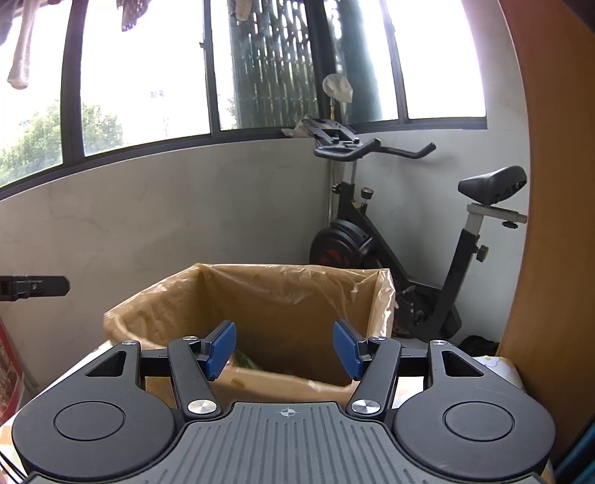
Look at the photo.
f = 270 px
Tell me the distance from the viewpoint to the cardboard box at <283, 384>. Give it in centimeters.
17.2 centimeters
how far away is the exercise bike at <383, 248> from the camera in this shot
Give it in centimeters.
108.1 centimeters
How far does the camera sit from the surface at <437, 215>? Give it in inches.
42.9 inches
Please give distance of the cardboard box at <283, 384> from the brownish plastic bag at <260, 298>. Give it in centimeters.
22.7 centimeters
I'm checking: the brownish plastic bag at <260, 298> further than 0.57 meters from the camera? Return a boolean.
false
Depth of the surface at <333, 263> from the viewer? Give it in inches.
52.9 inches
